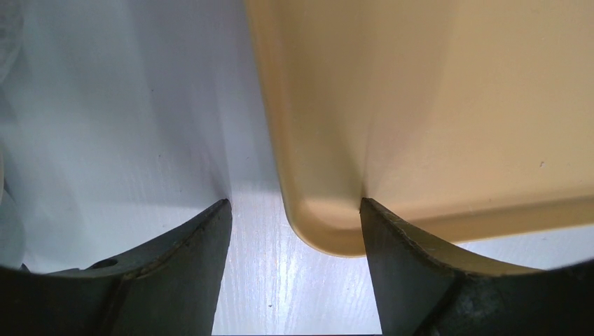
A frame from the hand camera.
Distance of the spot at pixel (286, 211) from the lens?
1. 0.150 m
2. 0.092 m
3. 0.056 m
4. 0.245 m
1.
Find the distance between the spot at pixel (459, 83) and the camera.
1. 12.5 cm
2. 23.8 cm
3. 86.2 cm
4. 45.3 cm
1.
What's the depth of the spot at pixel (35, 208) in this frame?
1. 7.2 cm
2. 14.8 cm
2.
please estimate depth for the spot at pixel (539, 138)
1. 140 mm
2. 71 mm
1.
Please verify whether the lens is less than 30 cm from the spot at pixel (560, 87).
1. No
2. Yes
2.
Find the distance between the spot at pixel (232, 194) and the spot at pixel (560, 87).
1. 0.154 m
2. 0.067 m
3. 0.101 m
1.
